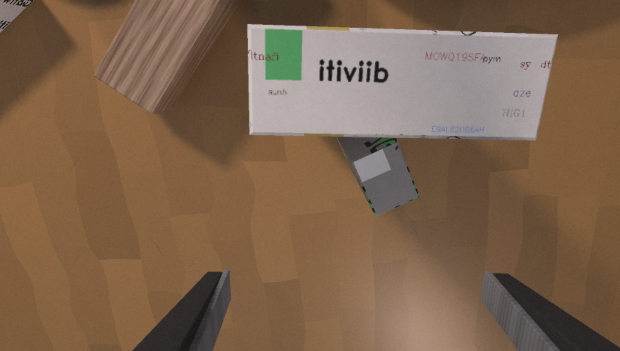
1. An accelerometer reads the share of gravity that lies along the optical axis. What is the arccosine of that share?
18°
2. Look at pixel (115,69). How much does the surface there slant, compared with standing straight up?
90°
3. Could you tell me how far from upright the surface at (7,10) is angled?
0°
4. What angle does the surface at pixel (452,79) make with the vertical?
90°
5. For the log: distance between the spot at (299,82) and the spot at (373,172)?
85 mm
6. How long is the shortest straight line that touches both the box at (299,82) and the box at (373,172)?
14 mm
